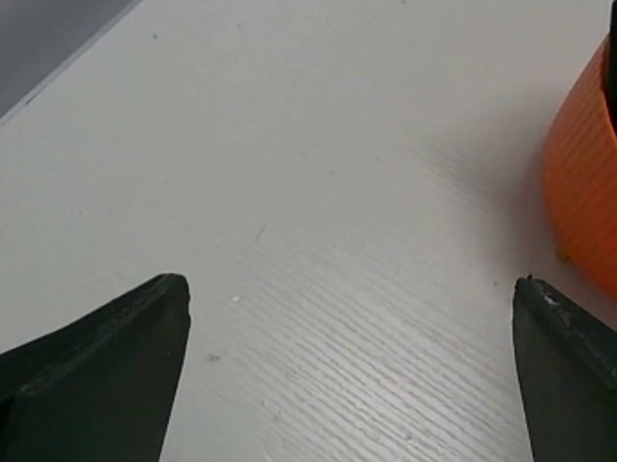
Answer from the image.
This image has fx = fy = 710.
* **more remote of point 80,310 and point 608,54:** Point 80,310
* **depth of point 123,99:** 37.4 centimeters
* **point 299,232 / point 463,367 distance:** 10.1 centimeters
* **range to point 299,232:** 34.8 centimeters
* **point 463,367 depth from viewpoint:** 32.5 centimeters
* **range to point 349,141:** 37.2 centimeters
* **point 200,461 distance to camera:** 30.3 centimeters
